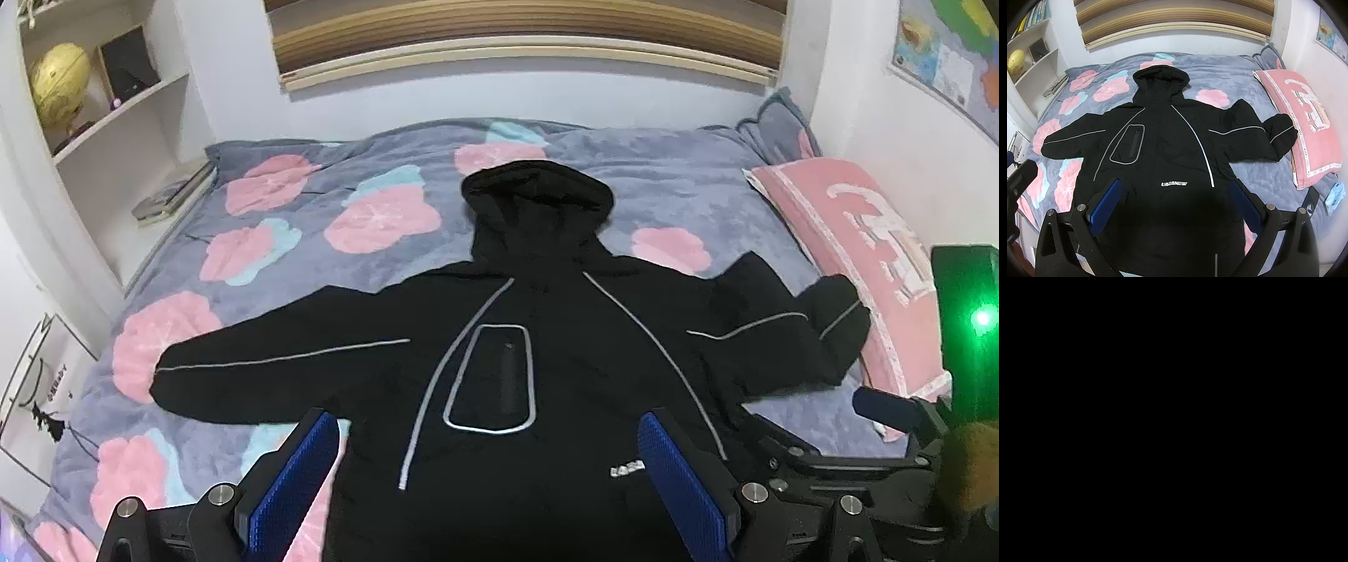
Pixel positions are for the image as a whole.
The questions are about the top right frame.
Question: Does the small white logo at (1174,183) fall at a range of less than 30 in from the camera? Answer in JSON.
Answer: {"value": true}

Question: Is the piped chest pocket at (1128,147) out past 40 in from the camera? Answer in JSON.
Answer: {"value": false}

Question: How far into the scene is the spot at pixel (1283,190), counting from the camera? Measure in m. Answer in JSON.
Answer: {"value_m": 0.323}

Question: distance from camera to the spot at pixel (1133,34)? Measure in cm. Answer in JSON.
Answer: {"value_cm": 63.3}

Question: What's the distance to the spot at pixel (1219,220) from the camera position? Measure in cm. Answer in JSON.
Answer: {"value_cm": 29.6}

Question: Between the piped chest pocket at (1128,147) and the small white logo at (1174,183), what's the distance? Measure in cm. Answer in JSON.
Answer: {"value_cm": 20.8}

